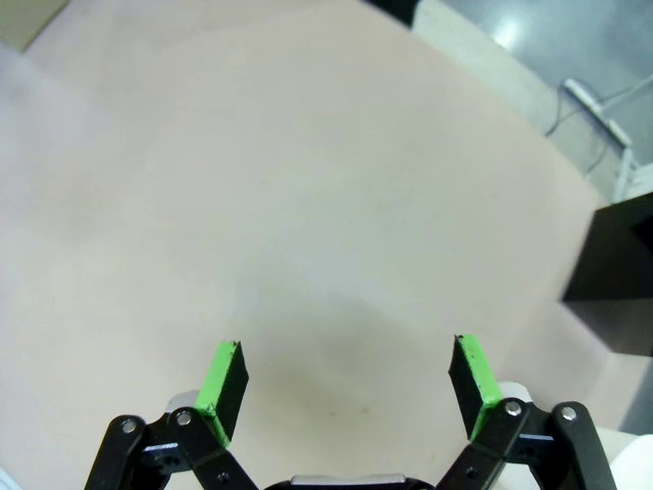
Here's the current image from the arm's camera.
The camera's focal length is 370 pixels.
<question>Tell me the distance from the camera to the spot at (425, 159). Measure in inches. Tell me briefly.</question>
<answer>11.9 inches.</answer>
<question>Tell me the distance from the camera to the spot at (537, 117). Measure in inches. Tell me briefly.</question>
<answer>50.3 inches.</answer>
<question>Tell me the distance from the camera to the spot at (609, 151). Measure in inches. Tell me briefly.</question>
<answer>52.0 inches.</answer>
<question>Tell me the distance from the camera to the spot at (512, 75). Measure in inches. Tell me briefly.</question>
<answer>50.9 inches.</answer>
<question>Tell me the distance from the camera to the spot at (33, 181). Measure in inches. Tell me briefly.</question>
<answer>10.2 inches.</answer>
